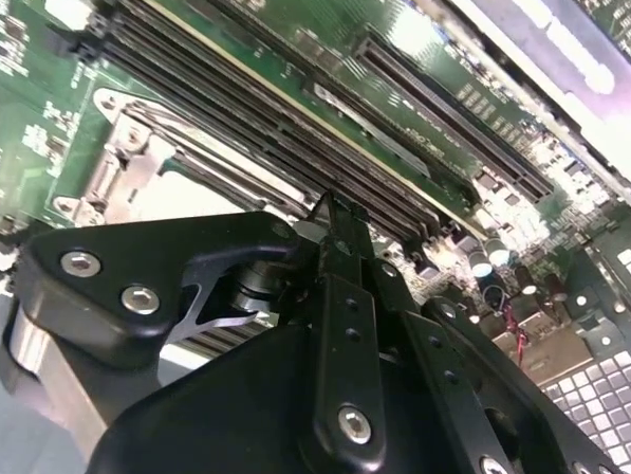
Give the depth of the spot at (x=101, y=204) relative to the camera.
Approximately 0.170 m.
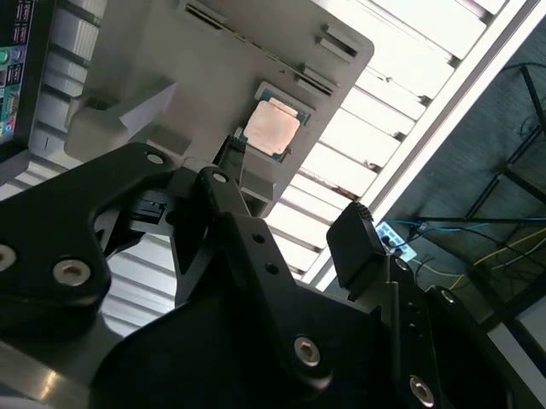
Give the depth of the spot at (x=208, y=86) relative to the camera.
Approximately 0.310 m.
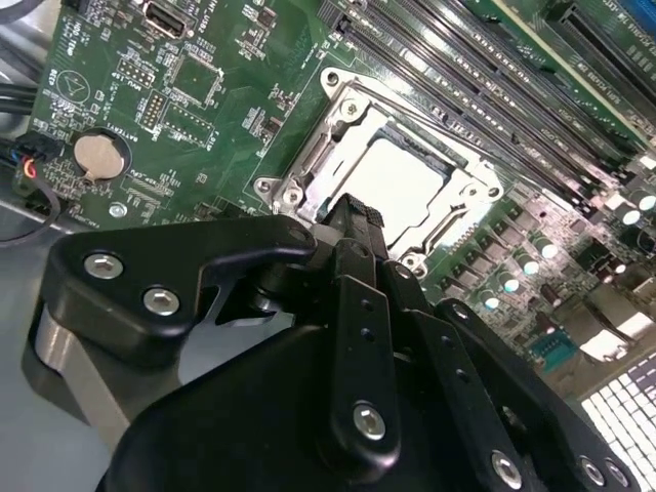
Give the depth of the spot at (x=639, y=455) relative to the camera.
Approximately 0.199 m.
